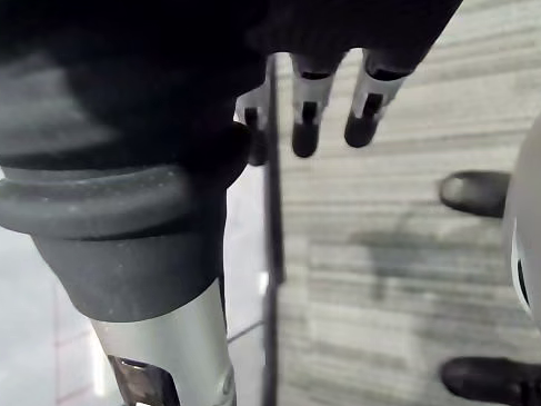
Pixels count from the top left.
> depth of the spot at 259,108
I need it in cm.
Approximately 13.6 centimeters.
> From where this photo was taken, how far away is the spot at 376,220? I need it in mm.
Roughly 613 millimeters.
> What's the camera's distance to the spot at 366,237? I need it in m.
0.624 meters from the camera.
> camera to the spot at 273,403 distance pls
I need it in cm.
It's roughly 72.4 centimeters from the lens.
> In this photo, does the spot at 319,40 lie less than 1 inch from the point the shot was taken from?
no
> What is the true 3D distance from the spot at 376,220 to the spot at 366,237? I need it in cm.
I'd say 3.7 centimeters.
